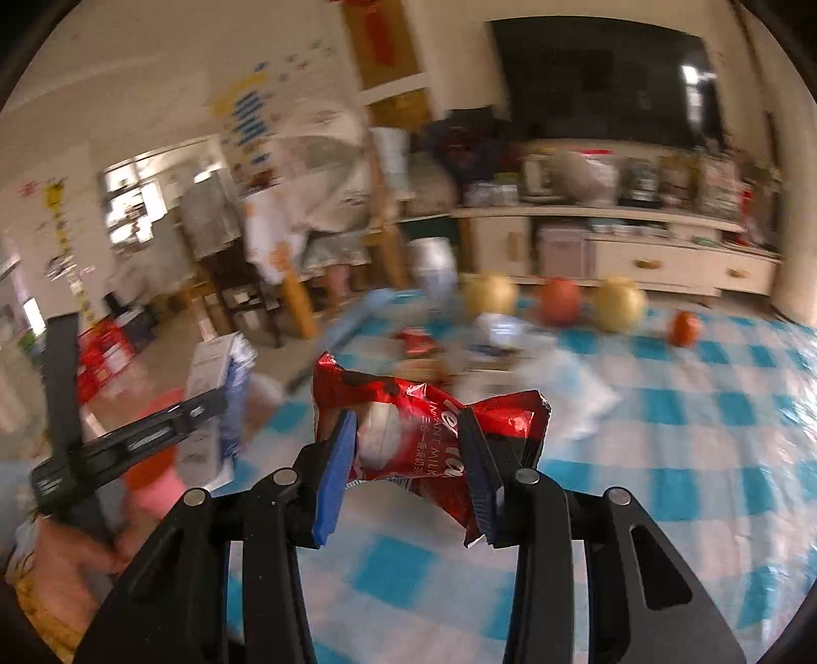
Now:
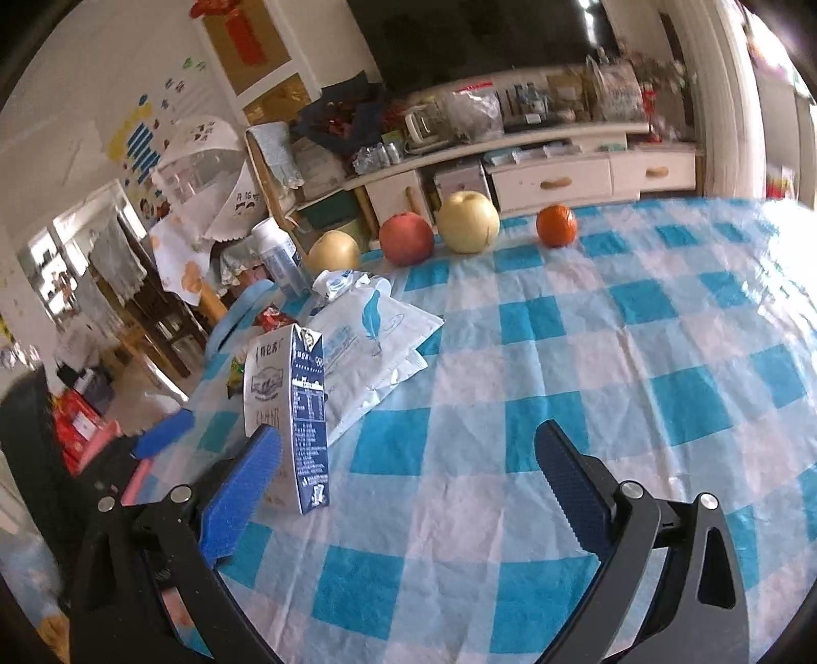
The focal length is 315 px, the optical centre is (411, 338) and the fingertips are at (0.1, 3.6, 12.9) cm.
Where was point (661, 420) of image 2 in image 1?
[736, 499]
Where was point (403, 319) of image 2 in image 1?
[591, 388]
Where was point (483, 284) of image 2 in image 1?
[626, 365]
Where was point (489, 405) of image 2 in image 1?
[635, 469]
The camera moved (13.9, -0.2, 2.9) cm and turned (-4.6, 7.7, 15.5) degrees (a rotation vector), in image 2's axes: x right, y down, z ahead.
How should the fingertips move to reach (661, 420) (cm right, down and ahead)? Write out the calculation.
Same point in image 1: (736, 499)
Lens distortion: too large to triangulate
Depth by eye ≈ 15.1 cm
Right of the camera ≈ 16.3 cm
Down from the camera ≈ 5.4 cm
Offset = (right, down, depth) − fingertips = (16.3, 5.4, 15.1) − (0.1, 3.6, 12.9) = (16.2, 1.8, 2.2) cm
Would the fingertips close on that exact spot? no
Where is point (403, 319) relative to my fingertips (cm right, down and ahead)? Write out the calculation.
Same point in image 1: (591, 388)
Lens distortion: too large to triangulate
Depth by eye ≈ 25.1 cm
Right of the camera = (x − centre x) × depth / focal length = (403 − 411) × 25.1 / 315 = -0.6 cm
Down from the camera = (y − centre y) × depth / focal length = (319 − 338) × 25.1 / 315 = -1.5 cm
Offset = (right, down, depth) − fingertips = (-0.6, -1.5, 25.1) − (0.1, 3.6, 12.9) = (-0.7, -5.1, 12.2) cm
Would the fingertips close on that exact spot? no
